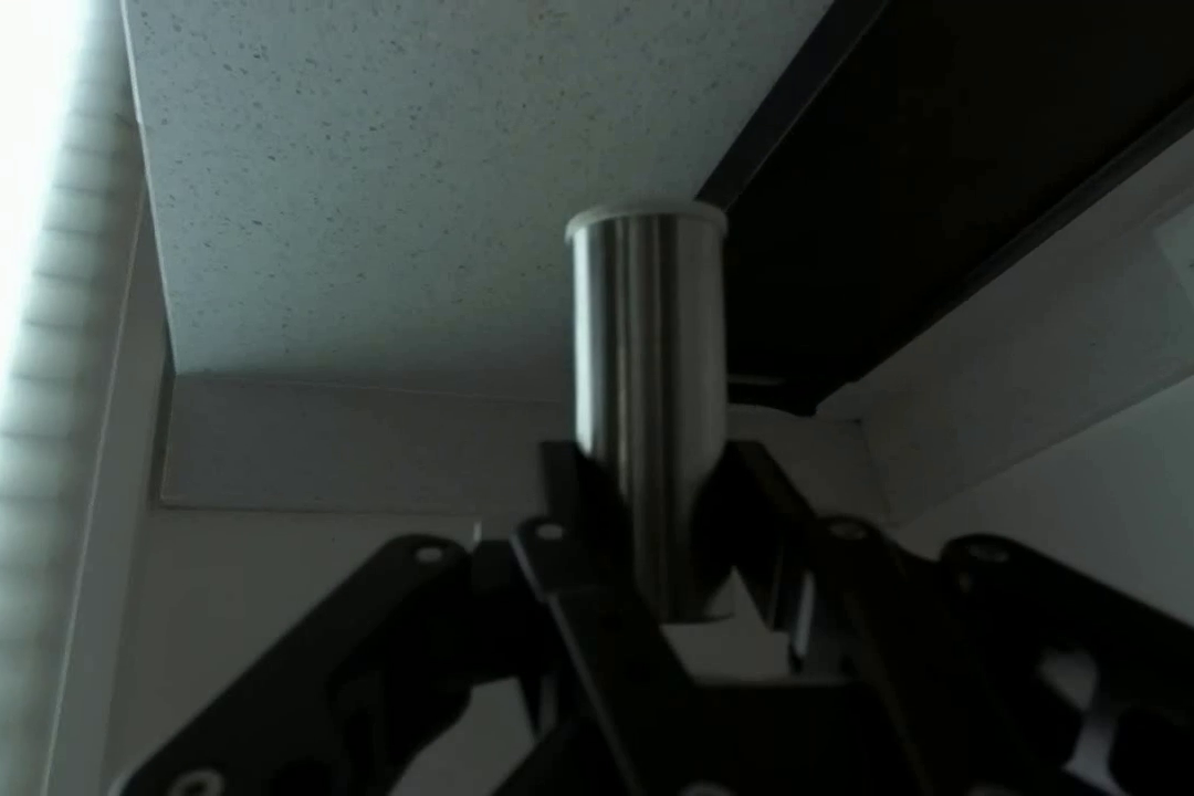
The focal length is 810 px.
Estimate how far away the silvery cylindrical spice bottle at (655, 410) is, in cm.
15.6
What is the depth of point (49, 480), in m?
0.650
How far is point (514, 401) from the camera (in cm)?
69.6
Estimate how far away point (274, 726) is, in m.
0.086
